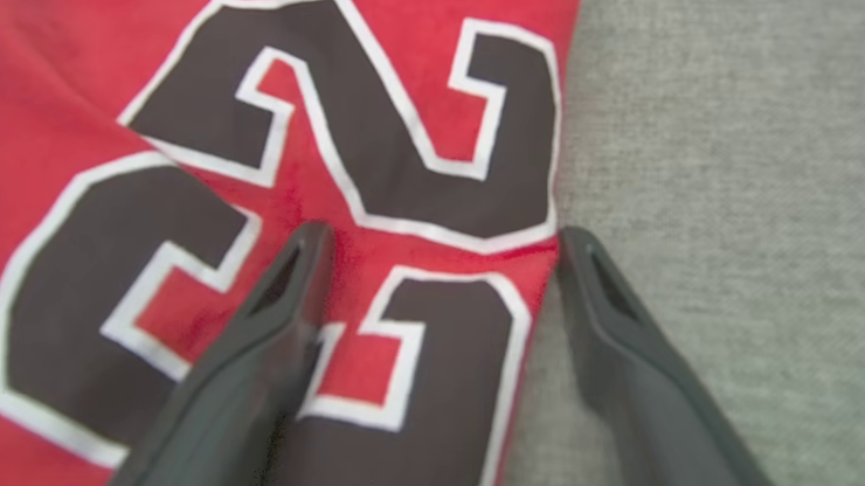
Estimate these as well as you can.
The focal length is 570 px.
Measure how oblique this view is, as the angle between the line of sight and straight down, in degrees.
30
